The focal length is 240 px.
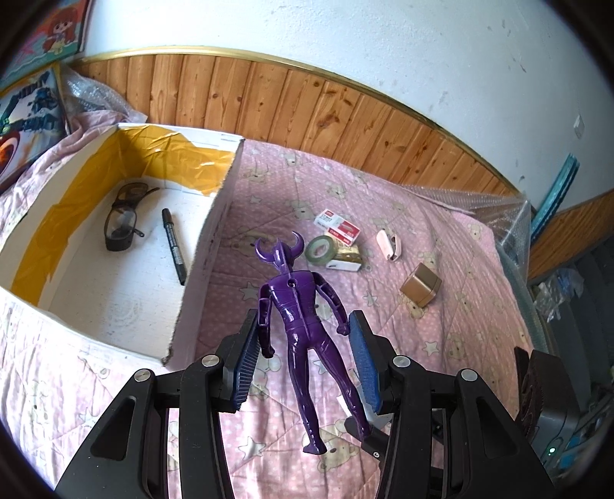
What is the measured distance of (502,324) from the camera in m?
0.410

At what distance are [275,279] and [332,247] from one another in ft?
0.756

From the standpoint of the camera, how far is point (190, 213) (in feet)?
1.103

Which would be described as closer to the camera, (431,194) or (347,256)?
(347,256)

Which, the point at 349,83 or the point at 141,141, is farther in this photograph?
the point at 349,83

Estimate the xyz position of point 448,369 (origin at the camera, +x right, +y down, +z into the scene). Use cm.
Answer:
(22.9, 18.3, 29.3)

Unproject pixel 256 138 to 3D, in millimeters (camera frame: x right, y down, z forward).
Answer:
(-126, -307, 565)

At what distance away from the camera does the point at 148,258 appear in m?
0.264

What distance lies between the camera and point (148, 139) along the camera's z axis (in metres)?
0.277

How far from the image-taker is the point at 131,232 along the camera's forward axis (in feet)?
0.838

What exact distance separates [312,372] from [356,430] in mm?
111

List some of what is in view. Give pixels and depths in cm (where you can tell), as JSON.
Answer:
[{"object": "black marker", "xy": [173, 245], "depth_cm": 27.5}, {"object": "pink stapler", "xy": [390, 245], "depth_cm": 40.9}, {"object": "gold cube", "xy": [420, 283], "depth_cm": 34.2}, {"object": "bed", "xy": [441, 315], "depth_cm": 35.3}, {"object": "white box", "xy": [199, 265]}]

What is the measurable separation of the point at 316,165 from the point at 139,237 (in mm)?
438

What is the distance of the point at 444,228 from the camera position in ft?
1.932

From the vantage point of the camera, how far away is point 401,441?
42mm

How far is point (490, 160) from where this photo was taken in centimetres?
55.8

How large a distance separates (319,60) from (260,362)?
0.600 m

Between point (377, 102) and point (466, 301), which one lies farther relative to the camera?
point (377, 102)
